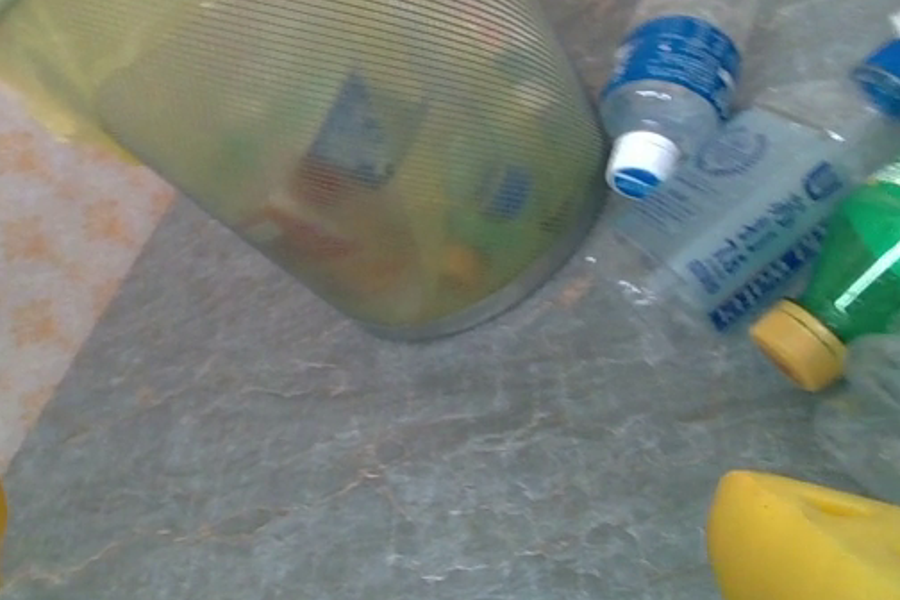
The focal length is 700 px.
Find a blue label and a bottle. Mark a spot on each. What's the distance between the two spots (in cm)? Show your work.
Blue label: at (681, 50), depth ≈ 34.8 cm
Bottle: at (668, 95), depth ≈ 34.3 cm
Offset across the image ≈ 2.5 cm
Depth offset = 34.8 − 34.3 = 0.5 cm
Straight-line distance = √(offset across the image² + depth offset²) = √(2.5² + 0.5²) = 2.5 cm
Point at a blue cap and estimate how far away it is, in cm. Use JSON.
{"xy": [888, 74], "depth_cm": 28.5}
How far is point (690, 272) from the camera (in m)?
0.28
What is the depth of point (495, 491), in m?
0.33
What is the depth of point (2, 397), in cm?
73.5
